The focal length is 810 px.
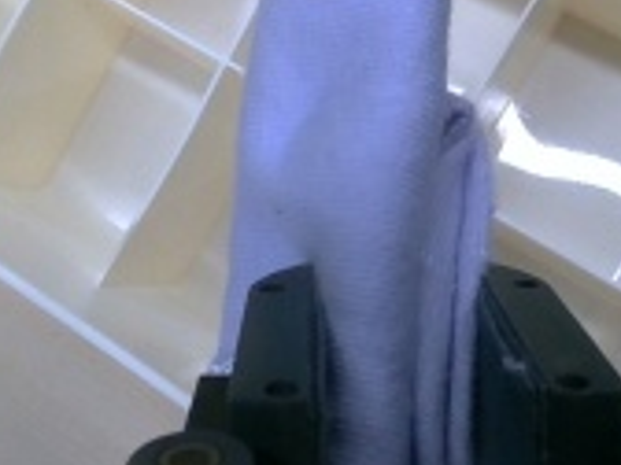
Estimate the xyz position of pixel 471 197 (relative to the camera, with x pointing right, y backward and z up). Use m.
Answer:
(0.021, -0.107, 0.005)

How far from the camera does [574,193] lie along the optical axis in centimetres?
22.1

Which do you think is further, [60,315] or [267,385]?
[60,315]

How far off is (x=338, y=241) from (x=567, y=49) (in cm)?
15.3

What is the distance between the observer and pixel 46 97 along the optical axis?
0.239m

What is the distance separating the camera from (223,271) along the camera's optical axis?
24.3 cm

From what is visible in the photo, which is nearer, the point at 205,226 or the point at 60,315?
the point at 60,315

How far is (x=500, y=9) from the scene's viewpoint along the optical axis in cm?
23.0

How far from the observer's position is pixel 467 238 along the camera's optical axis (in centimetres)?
10.5

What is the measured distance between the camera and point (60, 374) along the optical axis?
0.836 feet

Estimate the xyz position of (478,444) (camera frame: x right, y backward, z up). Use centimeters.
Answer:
(2.0, -9.3, -2.5)

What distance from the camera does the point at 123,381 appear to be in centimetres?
24.9

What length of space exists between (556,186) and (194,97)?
0.111m

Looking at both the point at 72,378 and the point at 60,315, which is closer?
the point at 60,315

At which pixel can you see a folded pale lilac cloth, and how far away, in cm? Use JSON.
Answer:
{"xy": [364, 212], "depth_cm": 9.6}

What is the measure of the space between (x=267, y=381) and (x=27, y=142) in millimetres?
189

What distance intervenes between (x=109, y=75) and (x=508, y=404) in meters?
0.207

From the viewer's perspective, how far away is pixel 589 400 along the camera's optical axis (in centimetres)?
7.2
